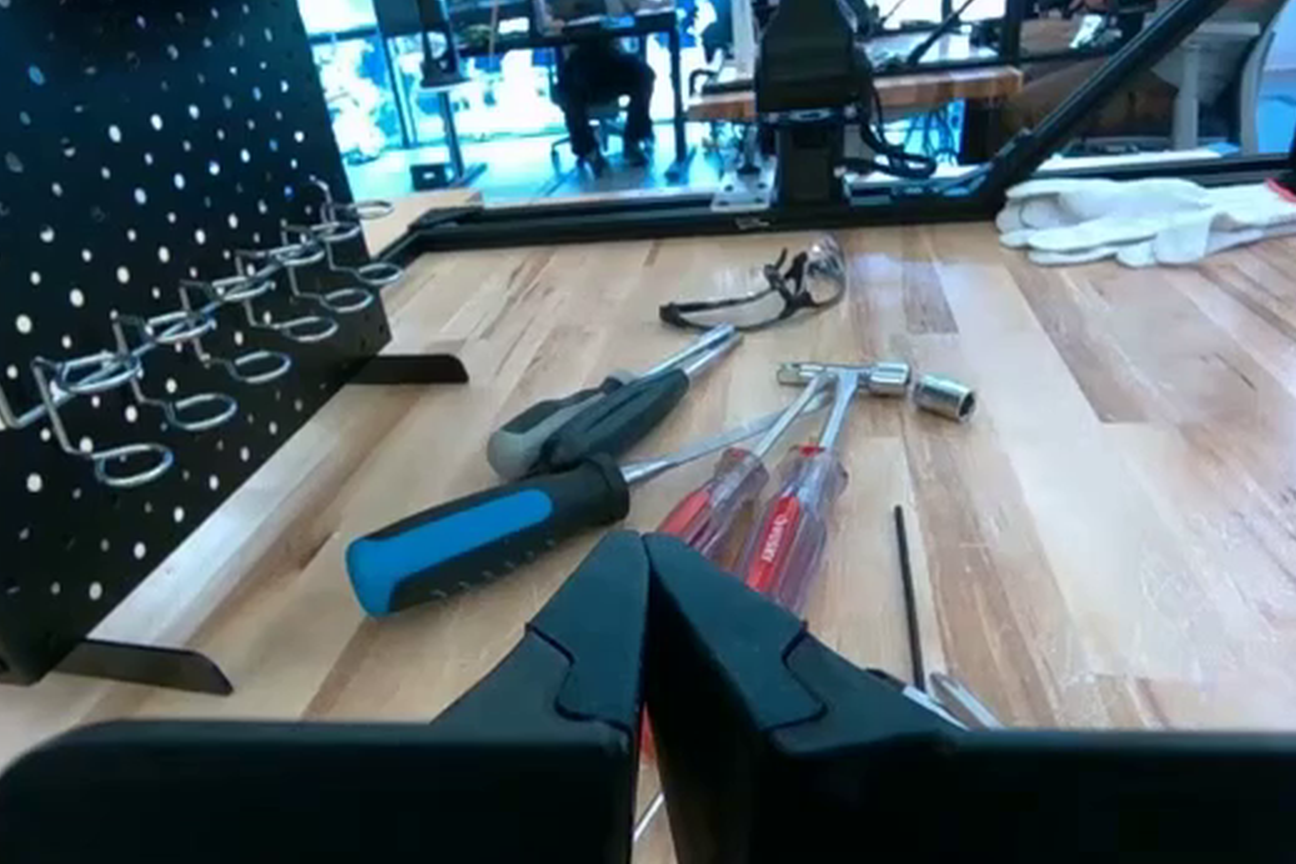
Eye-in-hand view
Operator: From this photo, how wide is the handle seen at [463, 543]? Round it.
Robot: Approx. 3 cm
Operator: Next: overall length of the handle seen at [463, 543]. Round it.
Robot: Approx. 13 cm
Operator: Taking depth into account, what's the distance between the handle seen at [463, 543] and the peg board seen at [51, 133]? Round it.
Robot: Approx. 22 cm
